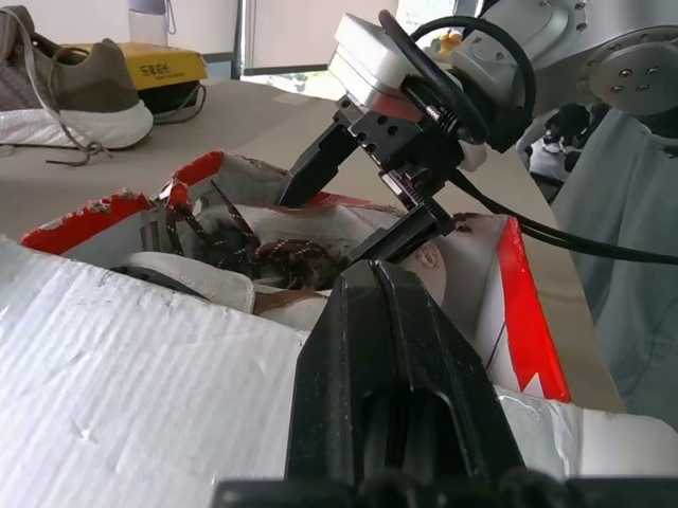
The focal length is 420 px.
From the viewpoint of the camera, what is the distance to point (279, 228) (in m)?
0.239

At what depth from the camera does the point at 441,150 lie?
216 mm

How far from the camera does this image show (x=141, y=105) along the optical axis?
442 millimetres

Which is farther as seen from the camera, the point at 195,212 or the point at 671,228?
the point at 671,228

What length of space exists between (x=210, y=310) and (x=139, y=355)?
0.85 inches

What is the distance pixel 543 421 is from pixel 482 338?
124 mm

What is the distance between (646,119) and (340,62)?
0.190 m

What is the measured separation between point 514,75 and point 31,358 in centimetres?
23.4

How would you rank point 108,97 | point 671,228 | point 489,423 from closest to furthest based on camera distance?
point 489,423, point 108,97, point 671,228

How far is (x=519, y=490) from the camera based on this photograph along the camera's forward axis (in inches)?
2.07

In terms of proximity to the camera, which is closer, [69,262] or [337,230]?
[69,262]

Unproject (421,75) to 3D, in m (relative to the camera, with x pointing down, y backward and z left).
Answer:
(-0.082, -0.190, -0.038)

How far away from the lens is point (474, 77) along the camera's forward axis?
0.707 feet

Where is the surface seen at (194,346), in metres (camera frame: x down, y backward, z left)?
(0.025, -0.114, 0.039)

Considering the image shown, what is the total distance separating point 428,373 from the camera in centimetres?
6.2

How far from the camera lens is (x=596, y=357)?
0.265m

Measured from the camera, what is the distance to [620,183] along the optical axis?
0.810 metres

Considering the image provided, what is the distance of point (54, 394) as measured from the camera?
10.5cm

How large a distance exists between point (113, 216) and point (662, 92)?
279 mm

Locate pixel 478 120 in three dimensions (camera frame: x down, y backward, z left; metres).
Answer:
(-0.063, -0.193, -0.065)

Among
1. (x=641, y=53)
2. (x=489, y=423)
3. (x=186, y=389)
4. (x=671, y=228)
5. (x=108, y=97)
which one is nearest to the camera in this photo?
(x=489, y=423)

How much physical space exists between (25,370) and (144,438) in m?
0.038

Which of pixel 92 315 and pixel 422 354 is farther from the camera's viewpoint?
pixel 92 315
